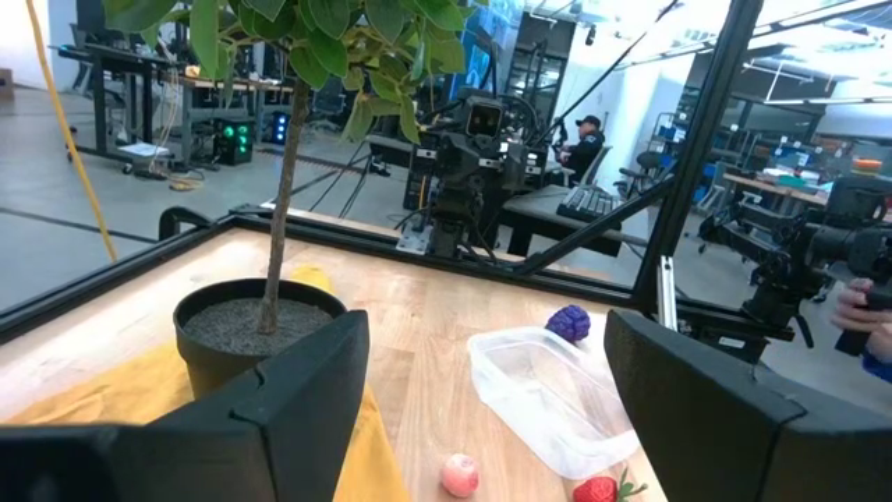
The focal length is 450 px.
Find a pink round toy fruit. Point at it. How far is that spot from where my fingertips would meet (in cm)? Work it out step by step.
Where the fingertips would meet: pixel (491, 334), depth ≈ 11.0 cm
Pink round toy fruit: pixel (460, 476), depth ≈ 33.0 cm
Forward = object depth − fingertip depth = 33.0 − 11.0 = 22.0 cm
Right of the fingertips ≈ -0.2 cm
Down from the fingertips ≈ 14.3 cm
Total distance = √(forward² + right² + down²) = √(22.0² + (-0.2)² + 14.3²) = 26.2 cm
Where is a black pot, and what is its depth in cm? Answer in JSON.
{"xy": [215, 364], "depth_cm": 28.2}
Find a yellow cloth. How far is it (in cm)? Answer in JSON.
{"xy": [141, 389], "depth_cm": 35.9}
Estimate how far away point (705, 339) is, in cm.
77.5
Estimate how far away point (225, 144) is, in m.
3.82
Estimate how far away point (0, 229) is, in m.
2.08
